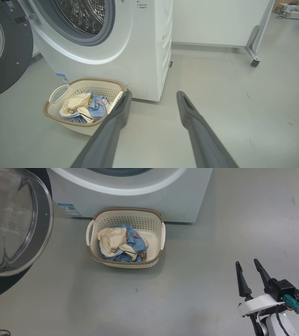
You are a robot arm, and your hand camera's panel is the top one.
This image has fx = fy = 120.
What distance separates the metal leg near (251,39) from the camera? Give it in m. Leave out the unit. 0.791
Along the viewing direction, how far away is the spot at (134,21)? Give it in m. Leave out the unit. 0.339
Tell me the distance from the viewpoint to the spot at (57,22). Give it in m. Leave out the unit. 0.431
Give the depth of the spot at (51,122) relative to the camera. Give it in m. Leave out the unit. 0.555
